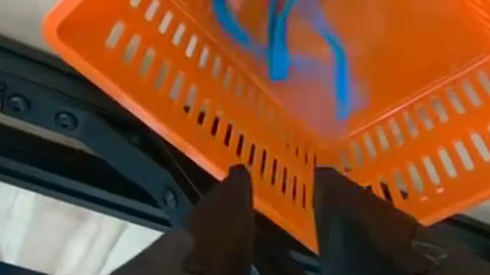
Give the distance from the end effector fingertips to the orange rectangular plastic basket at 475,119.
Something like 115 mm.
